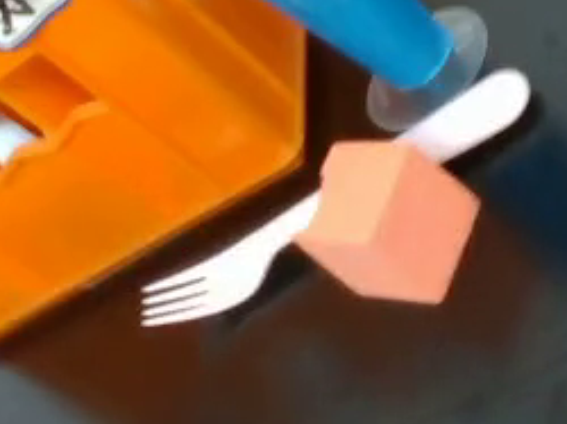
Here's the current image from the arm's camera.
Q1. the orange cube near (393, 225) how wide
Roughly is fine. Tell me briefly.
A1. About 35 millimeters, judging by the image.

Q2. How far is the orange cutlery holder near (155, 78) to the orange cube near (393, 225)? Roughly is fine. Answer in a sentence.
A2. That's roughly 79 millimeters.

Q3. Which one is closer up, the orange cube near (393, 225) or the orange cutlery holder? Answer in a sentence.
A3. The orange cube is nearer.

